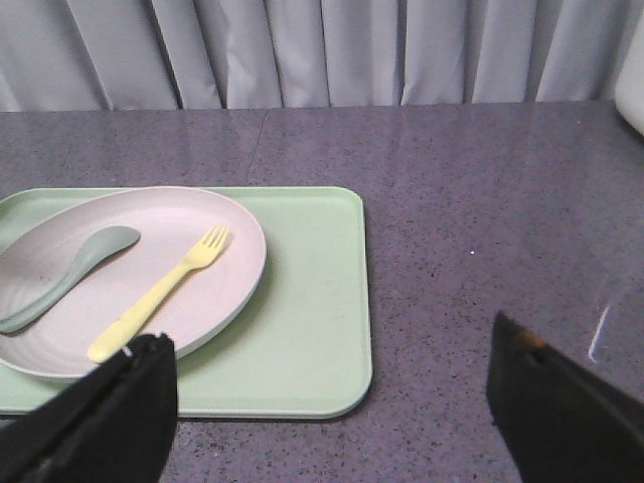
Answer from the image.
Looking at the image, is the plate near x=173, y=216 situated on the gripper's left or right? left
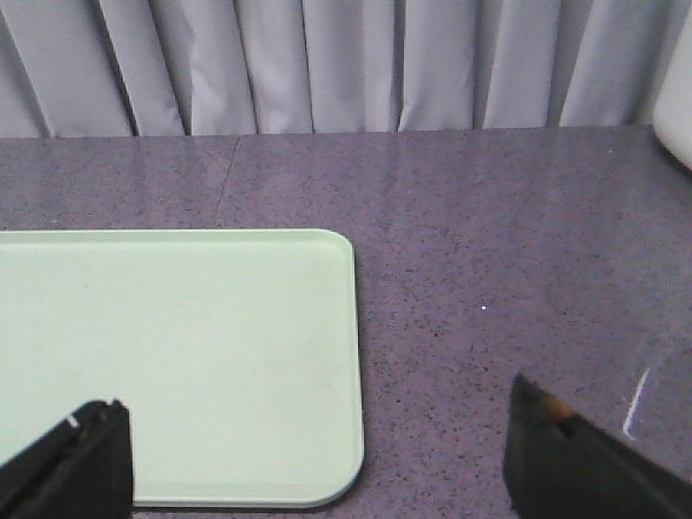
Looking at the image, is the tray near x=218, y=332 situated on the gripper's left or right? left
